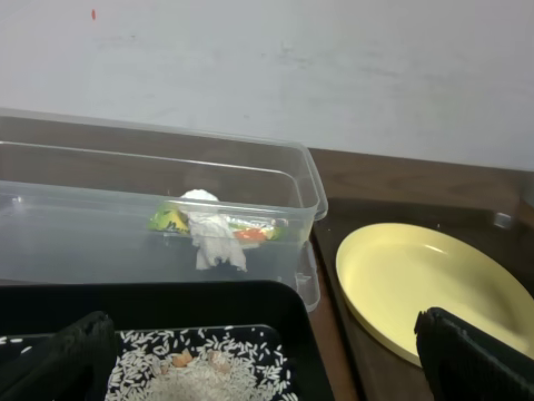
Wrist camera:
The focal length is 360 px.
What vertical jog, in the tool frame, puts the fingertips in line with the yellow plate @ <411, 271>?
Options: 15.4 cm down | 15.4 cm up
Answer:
15.4 cm down
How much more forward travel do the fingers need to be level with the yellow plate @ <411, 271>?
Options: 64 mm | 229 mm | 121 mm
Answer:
229 mm
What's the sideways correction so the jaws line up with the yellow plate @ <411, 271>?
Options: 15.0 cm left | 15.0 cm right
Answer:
15.0 cm right
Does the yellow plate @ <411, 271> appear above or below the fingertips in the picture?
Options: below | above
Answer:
above
